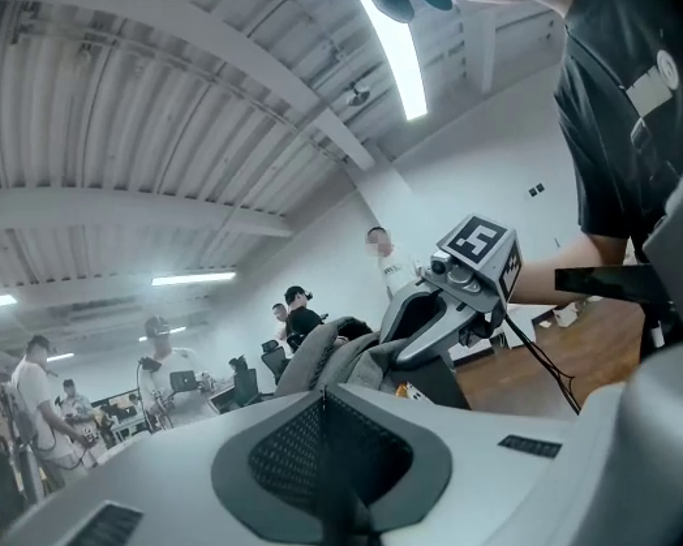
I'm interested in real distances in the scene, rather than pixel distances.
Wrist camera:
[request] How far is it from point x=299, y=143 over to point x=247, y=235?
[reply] About 1.82 meters
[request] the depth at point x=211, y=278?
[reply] About 2.65 meters
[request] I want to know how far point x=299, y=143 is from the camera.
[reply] About 2.13 meters
